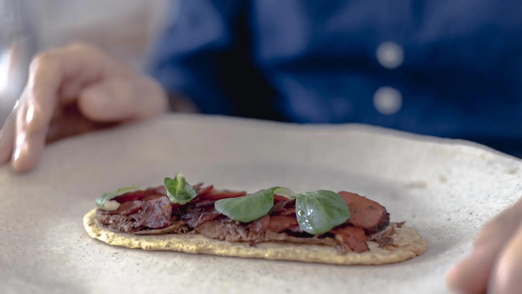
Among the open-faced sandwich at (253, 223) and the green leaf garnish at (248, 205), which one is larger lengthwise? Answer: The open-faced sandwich.
